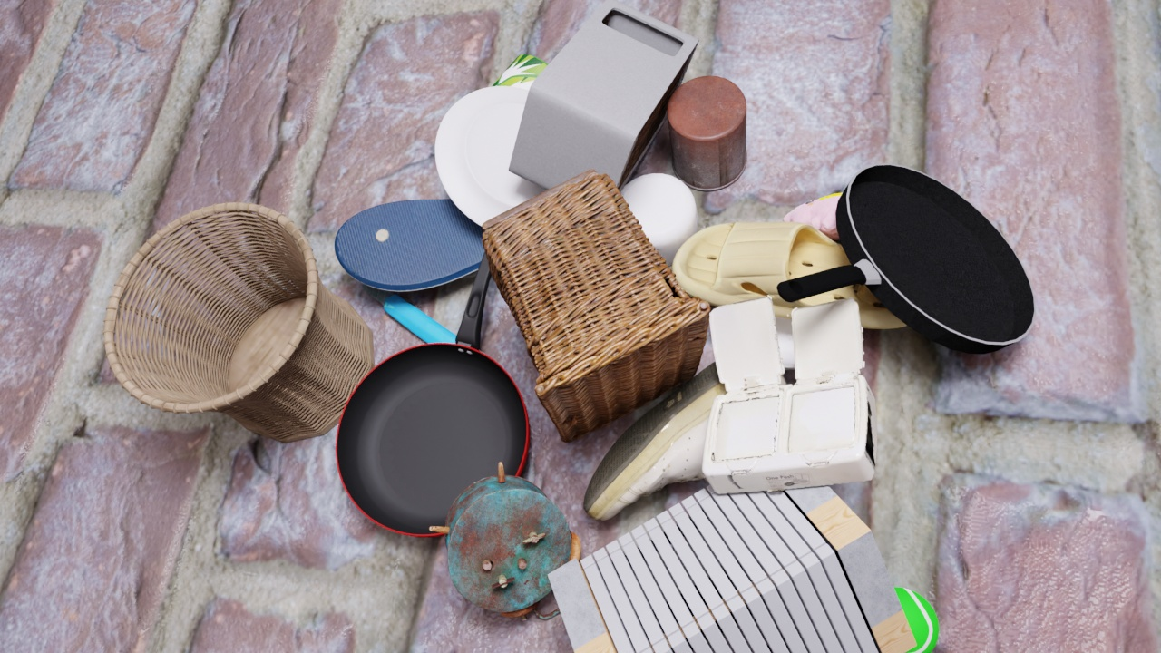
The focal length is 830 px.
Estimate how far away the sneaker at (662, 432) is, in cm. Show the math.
Edge pixels: (583, 502), (723, 392)
True size parallel to the image plane ≈ 18.0 cm
Size in the image = √((723 - 583)² + (502 - 392)²) = 178 px
Distance from the camera = focal length · true size / size in the image = 830 · 18.0 / 178 = 83.9 cm
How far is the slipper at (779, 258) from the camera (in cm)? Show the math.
Edge pixels: (682, 289), (900, 320)
True size parallel to the image plane ≈ 22.7 cm
Size in the image = √((900 - 682)² + (320 - 289)²) = 220 px
Distance from the camera = focal length · true size / size in the image = 830 · 22.7 / 220 = 85.6 cm
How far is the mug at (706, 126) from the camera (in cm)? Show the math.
Edge pixels: (706, 75), (706, 191)
True size parallel to the image plane ≈ 13.4 cm
Size in the image = 191 - 75 = 116 px
Distance from the camera = focal length · true size / size in the image = 830 · 13.4 / 116 = 95.9 cm
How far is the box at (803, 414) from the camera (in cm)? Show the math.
Edge pixels: (768, 298), (768, 491)
True size parallel to the image plane ≈ 17.1 cm
Size in the image = 491 - 298 = 193 px
Distance from the camera = focal length · true size / size in the image = 830 · 17.1 / 193 = 73.5 cm
